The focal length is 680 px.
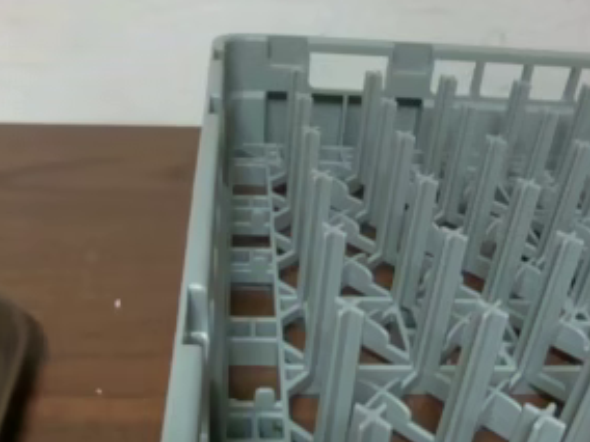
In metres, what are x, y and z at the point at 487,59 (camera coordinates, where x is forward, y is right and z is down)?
(0.511, 0.144, -0.120)

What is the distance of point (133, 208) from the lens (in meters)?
0.475

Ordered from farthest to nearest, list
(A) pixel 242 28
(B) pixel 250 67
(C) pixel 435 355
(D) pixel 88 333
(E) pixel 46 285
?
(A) pixel 242 28
(B) pixel 250 67
(E) pixel 46 285
(D) pixel 88 333
(C) pixel 435 355

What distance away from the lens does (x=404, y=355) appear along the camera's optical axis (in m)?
0.334

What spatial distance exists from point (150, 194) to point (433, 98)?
0.224m

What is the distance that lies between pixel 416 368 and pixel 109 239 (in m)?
0.221

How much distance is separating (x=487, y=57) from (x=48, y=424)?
39.3 cm

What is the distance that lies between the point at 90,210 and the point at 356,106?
216 millimetres

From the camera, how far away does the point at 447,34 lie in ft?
1.908

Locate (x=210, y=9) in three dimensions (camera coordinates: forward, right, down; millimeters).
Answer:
(553, -67, -168)

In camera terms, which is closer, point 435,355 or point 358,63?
point 435,355

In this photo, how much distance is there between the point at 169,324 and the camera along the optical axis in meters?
0.369

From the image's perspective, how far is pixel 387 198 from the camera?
416 mm

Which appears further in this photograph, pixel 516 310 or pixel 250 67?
pixel 250 67

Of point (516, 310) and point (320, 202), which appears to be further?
point (516, 310)

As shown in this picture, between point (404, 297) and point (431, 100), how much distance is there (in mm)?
210

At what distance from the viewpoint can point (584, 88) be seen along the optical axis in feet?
1.639

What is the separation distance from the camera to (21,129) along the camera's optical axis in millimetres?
574

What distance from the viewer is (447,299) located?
306 millimetres

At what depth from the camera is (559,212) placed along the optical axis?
40.9cm

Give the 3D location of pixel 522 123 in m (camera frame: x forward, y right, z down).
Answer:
(0.518, 0.174, -0.074)

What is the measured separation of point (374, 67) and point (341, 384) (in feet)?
1.115

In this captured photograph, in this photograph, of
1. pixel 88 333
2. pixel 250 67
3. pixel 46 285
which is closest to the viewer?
pixel 88 333
